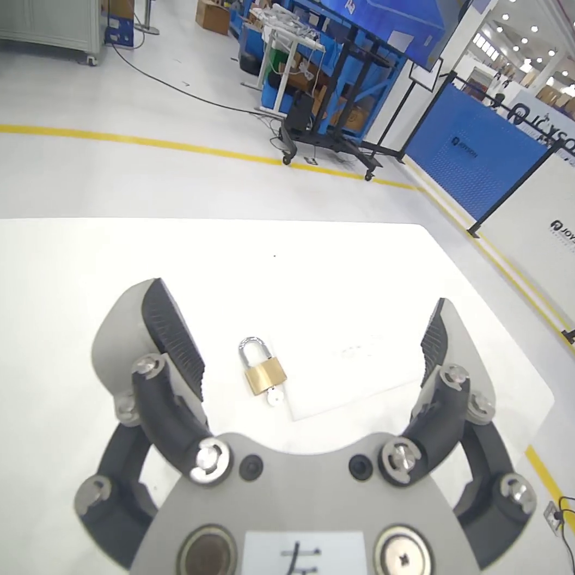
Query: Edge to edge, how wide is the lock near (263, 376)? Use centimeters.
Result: 4.5
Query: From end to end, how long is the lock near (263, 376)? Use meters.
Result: 0.095
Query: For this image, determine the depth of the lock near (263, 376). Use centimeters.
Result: 32.6
